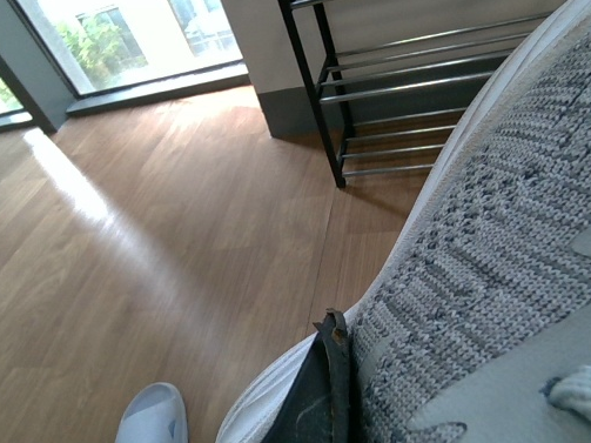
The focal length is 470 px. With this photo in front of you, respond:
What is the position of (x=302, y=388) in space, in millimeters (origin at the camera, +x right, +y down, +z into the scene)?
(1, 26, 72)

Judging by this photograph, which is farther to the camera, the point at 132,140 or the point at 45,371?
the point at 132,140

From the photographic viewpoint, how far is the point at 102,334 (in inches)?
31.75

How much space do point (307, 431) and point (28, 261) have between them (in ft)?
3.80

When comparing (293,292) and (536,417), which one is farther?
(293,292)

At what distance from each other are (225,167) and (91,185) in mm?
405

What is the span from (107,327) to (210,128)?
2.129 feet

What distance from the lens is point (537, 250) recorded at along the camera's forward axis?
0.07 m

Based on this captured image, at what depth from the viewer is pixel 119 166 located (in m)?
1.28

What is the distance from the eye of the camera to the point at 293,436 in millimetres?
65

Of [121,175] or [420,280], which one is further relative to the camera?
[121,175]

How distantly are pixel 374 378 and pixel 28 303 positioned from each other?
103.1 centimetres

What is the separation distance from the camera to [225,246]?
2.864ft

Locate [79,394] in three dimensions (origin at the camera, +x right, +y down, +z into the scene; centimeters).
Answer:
(-33.8, 27.0, 73.2)

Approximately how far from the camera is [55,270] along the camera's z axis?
99.3 centimetres

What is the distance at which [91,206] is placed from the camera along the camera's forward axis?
45.50 inches

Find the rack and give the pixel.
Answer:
(424, 53)

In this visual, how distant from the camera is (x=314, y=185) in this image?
3.049 ft
